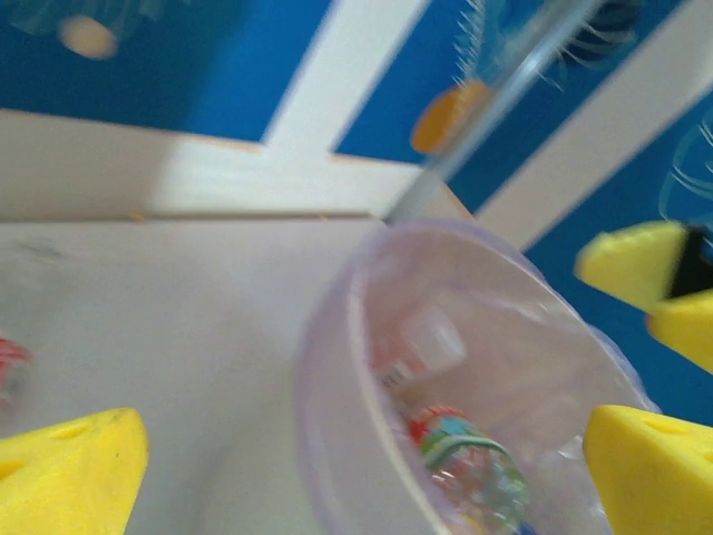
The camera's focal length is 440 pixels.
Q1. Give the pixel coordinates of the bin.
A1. (334,368)

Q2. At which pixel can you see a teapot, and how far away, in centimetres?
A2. I can't find the teapot in this picture.

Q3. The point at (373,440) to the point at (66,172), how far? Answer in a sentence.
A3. In the real scene, the point at (373,440) and the point at (66,172) are separated by 47.7 centimeters, point to point.

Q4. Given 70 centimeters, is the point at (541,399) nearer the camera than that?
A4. yes

